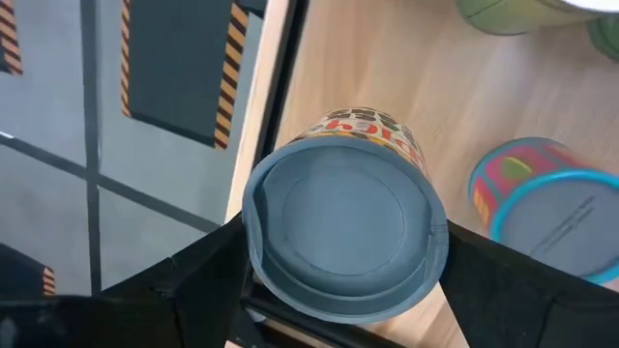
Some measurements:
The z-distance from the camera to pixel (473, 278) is 81 mm.
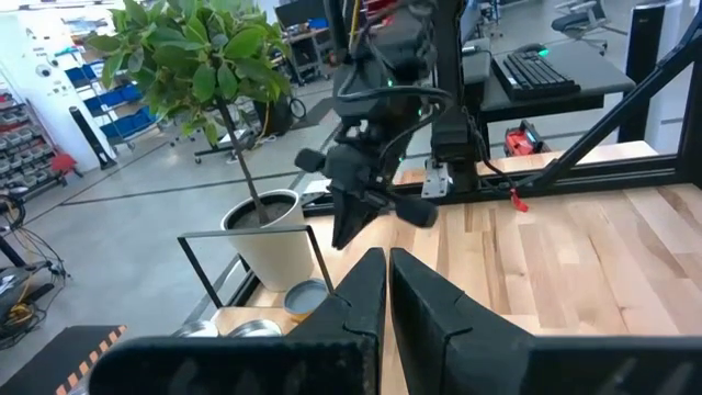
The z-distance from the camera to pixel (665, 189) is 583 mm.
